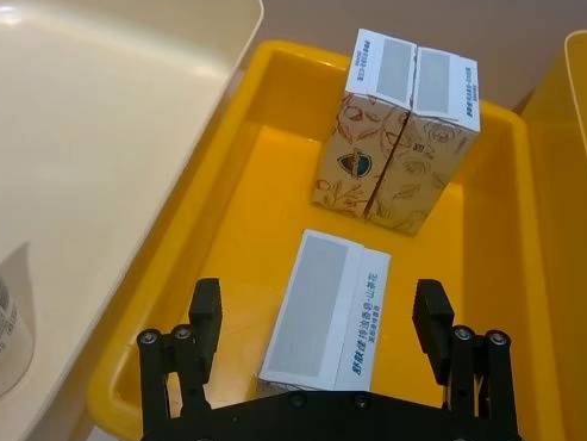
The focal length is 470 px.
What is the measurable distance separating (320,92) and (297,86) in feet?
0.054

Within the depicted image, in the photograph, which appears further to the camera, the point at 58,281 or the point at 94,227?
the point at 94,227

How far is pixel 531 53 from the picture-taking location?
31.8cm

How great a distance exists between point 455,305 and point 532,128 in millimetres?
120

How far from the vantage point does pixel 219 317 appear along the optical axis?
0.161m

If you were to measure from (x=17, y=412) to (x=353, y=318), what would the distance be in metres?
0.169

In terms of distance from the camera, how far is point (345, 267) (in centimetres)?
17.2

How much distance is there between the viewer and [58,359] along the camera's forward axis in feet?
0.770

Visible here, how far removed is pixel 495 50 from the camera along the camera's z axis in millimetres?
323

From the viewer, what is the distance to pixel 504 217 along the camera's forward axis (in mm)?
273

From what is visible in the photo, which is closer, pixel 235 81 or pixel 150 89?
pixel 235 81

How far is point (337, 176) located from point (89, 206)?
153mm

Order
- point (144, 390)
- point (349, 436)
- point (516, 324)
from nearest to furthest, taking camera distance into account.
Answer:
point (349, 436)
point (144, 390)
point (516, 324)

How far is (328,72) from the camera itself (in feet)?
0.983

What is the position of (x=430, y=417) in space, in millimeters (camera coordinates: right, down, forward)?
(33, 48, 115)

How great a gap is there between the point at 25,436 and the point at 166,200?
0.100 m

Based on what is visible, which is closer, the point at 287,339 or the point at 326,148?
the point at 287,339

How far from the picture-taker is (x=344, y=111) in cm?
24.4

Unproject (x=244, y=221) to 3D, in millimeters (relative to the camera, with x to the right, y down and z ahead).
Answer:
(-31, 0, 300)

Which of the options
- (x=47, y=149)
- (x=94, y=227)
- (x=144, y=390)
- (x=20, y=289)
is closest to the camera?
(x=144, y=390)

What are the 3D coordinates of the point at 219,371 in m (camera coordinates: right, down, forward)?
(-0.039, 0.079, 0.248)

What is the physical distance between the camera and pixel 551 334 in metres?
0.210

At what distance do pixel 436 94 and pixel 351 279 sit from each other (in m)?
0.124
